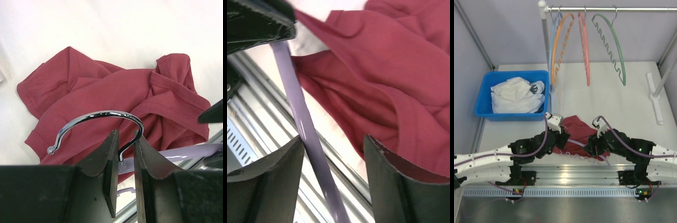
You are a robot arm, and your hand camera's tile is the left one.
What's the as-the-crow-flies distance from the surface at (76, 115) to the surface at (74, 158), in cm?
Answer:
6.6 cm or so.
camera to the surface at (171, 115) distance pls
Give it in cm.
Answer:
The camera is 28.8 cm from the surface at (171, 115).
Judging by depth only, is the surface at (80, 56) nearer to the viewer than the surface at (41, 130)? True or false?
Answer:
false
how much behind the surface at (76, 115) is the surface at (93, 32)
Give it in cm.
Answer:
Roughly 7.4 cm.
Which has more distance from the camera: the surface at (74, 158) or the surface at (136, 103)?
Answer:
The farther one is the surface at (136, 103).
